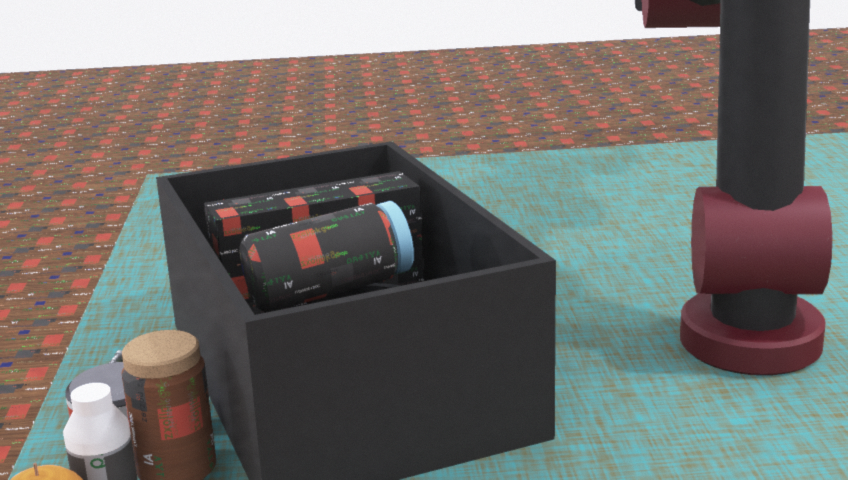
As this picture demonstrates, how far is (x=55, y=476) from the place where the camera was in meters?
0.853

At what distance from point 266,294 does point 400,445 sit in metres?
0.170

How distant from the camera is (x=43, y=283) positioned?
3.002 metres

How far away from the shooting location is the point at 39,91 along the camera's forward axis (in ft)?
16.308

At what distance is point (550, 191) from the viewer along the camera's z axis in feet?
5.238

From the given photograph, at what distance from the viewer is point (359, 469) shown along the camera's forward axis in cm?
93.0

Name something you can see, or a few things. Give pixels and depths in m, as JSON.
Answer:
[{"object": "bottle", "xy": [98, 436], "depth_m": 0.884}]

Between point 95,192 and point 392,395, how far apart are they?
295.8 centimetres

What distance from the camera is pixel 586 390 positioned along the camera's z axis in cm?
107.5

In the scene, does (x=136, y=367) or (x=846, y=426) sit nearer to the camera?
(x=136, y=367)

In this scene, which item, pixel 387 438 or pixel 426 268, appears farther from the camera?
pixel 426 268

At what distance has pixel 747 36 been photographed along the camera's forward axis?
105.0 cm

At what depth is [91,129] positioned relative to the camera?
437.3 cm

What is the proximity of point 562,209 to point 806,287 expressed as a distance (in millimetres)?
492

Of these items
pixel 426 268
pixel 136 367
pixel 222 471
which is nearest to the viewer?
pixel 136 367

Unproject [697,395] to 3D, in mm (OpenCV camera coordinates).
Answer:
(254, 144, 1059)

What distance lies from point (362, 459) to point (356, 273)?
163mm

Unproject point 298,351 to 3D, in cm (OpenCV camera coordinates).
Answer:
(-9.6, 8.5, 87.2)
